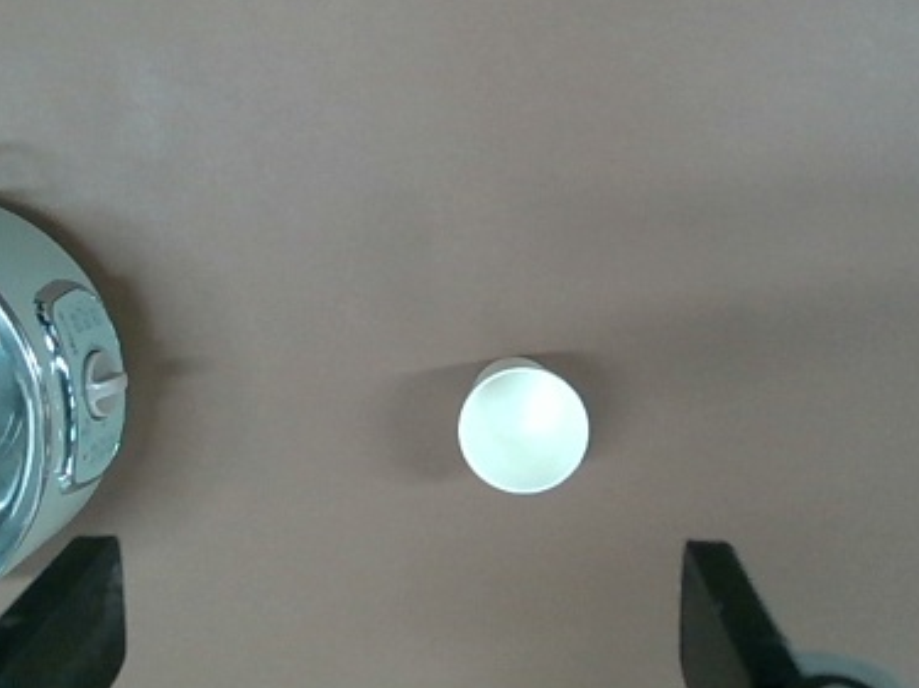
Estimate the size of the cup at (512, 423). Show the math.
Physical size ≈ 7.7 cm
Edges: (468, 397), (580, 464)
Size in pixels = √((580 - 468)² + (464 - 397)²) = 131 px
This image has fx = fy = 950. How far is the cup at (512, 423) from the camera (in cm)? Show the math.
Depth = focal length × physical size / size in pixels = 950 × 7.7 / 131 = 55.8 cm
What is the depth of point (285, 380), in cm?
64.5
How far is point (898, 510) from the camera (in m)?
0.661
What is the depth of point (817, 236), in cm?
64.7
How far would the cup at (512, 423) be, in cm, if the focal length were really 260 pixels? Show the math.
Depth = focal length × physical size / size in pixels = 260 × 7.7 / 131 = 15.3 cm
